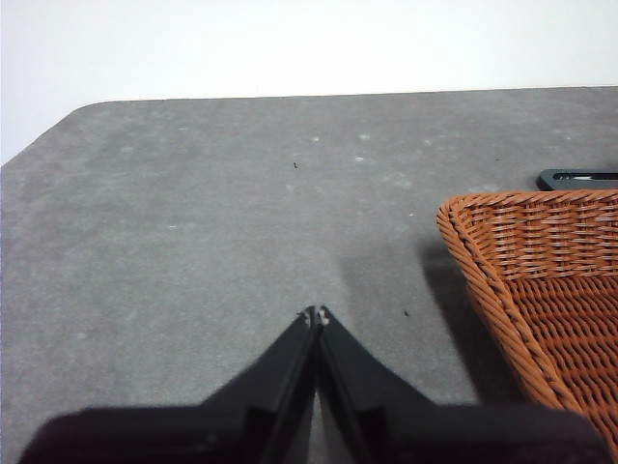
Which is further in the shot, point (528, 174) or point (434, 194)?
point (528, 174)

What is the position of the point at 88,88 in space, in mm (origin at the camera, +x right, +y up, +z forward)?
(-363, 230, 702)

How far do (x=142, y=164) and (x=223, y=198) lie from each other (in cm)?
13.7

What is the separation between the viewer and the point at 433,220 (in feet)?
1.317

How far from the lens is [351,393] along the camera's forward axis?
82 millimetres

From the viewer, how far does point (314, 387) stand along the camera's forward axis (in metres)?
0.120

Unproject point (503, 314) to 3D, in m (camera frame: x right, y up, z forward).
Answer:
(0.089, -0.039, 0.210)

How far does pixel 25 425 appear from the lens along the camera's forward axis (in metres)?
0.233

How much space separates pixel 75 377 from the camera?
0.853 ft

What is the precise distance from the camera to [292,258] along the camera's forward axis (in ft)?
1.165

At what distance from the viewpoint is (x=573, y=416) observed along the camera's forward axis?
0.056 metres

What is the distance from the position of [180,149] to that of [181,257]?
23.5 centimetres

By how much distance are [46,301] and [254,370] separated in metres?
0.290

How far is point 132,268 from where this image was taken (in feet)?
1.140

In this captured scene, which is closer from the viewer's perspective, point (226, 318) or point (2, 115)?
point (226, 318)

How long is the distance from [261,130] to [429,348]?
41.6 cm

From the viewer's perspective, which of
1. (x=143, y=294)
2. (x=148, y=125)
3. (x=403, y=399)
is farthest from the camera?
(x=148, y=125)
